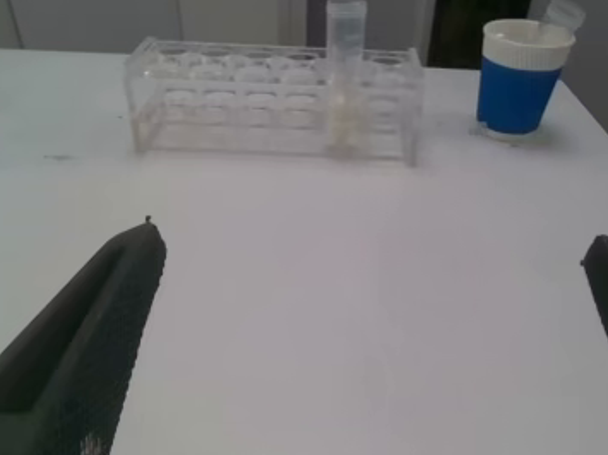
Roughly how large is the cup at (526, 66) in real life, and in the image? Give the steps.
Real span ≈ 10.2 cm
Endpoints: (521, 135), (530, 21)
Span in the image = √((530 - 521)² + (135 - 21)²) = 114 px
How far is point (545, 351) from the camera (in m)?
0.308
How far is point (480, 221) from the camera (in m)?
0.407
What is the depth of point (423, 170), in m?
0.464
